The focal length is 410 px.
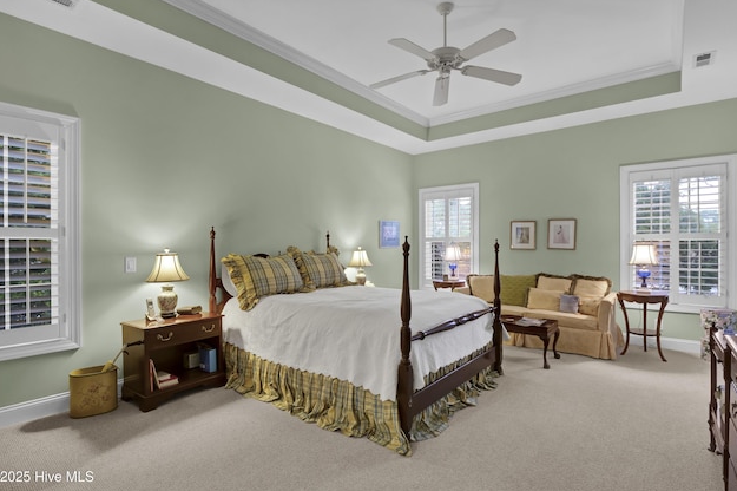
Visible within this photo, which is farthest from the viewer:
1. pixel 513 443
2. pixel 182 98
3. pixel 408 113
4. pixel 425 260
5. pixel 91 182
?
pixel 425 260

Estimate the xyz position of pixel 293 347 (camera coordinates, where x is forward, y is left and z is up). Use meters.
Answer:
(3.38, 0.63, -0.85)

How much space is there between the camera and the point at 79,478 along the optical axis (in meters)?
2.33

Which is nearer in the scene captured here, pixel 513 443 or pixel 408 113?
pixel 513 443

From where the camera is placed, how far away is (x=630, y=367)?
14.6ft

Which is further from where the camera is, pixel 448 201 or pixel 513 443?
pixel 448 201

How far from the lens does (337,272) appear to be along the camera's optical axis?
16.0 feet

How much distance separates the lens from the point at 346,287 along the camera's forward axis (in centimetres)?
477

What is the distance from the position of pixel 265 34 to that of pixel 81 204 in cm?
231

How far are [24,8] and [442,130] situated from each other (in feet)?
17.0

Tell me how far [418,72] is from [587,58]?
7.09 feet

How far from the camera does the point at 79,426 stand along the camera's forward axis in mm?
2969

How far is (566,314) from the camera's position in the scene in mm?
5080

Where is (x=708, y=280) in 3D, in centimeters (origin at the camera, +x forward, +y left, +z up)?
(495, -410, -42)

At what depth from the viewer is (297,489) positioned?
2.25 meters

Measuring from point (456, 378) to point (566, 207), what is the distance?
3.75 meters

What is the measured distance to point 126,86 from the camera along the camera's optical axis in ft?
11.9

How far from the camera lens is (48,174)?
3202mm

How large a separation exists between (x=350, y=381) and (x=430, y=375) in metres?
0.61

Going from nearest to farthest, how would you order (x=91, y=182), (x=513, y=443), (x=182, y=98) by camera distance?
1. (x=513, y=443)
2. (x=91, y=182)
3. (x=182, y=98)

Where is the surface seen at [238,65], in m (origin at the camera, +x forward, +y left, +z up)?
(3.93, 1.25, 1.73)

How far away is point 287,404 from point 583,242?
465 cm
